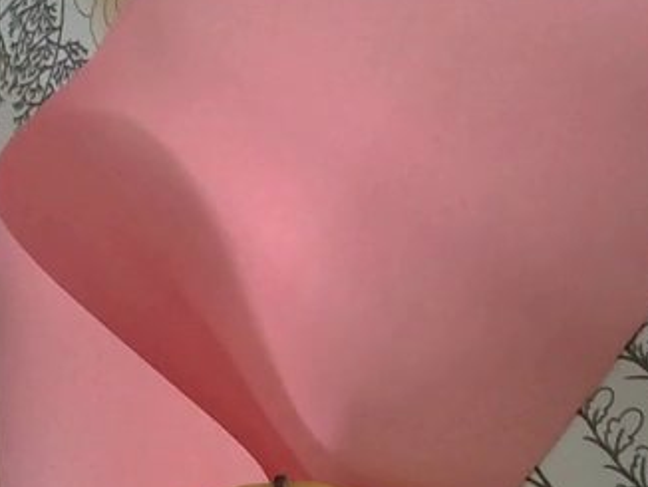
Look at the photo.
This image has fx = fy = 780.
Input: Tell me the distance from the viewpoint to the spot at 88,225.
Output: 12.2 cm.
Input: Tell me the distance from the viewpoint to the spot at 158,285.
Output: 11.6 cm.
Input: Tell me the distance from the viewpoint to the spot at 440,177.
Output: 10.0 cm.
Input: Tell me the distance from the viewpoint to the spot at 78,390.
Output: 11.7 cm.
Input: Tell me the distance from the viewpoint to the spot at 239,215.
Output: 11.1 cm.
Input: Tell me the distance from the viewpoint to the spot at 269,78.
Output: 11.1 cm.
